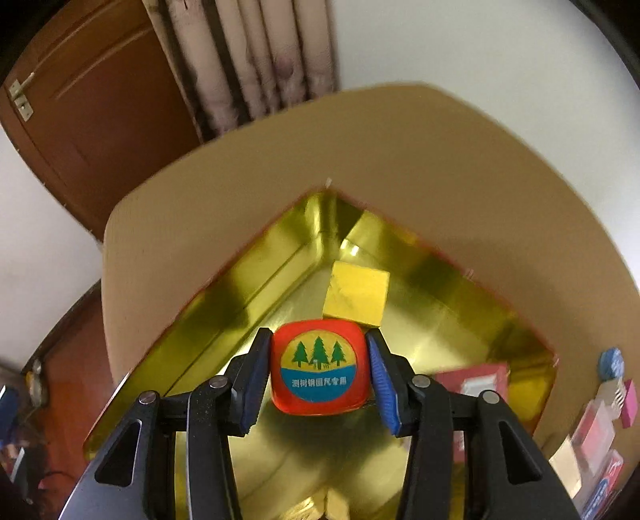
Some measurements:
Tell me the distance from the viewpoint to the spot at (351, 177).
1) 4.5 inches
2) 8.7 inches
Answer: 2
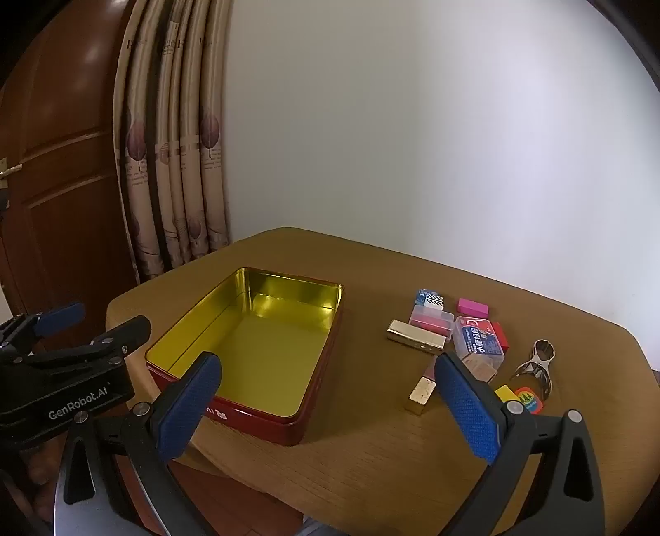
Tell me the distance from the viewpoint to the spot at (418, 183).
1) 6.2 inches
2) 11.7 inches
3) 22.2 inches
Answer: 3
